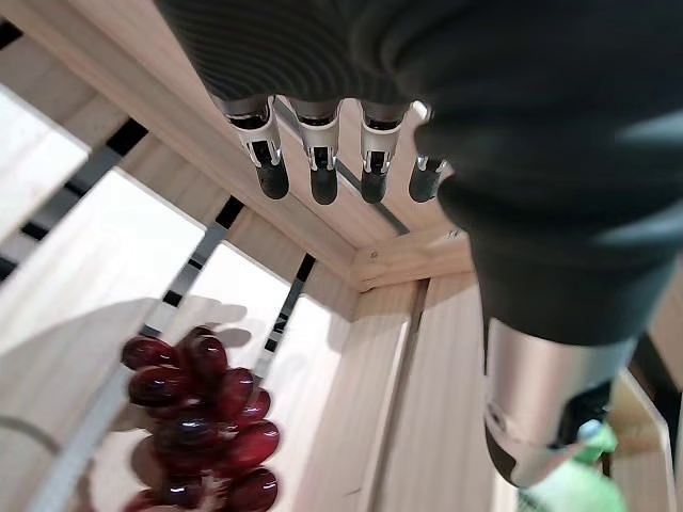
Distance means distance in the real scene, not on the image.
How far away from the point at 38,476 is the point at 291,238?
0.182 m

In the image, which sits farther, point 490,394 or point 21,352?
point 21,352

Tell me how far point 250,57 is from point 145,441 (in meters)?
0.158

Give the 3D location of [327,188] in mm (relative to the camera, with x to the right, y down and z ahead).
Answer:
(-10, -42, 163)

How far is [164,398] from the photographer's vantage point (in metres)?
0.139

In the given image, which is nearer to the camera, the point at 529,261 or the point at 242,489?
the point at 529,261

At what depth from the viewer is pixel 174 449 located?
135mm

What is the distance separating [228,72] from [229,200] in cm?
16.9

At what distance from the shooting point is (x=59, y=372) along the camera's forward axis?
0.142 metres

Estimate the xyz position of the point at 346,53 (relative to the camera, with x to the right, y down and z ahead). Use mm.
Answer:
(0, -38, 57)

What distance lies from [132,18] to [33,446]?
0.691 feet

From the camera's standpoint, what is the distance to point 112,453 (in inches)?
5.74

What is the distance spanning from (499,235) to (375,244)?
0.222 m

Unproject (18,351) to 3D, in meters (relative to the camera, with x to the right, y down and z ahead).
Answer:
(-0.134, 0.031, 0.135)

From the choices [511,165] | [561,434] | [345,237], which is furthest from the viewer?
[345,237]

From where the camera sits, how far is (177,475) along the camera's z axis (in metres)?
0.136

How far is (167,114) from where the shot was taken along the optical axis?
8.04 inches

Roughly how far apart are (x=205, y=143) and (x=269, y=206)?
0.183 feet

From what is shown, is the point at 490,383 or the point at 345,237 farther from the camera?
the point at 345,237

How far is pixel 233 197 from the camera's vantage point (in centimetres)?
22.9

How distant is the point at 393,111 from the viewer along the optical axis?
11.4cm

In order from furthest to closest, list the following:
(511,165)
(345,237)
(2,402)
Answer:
1. (345,237)
2. (2,402)
3. (511,165)

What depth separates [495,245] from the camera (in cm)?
5.0
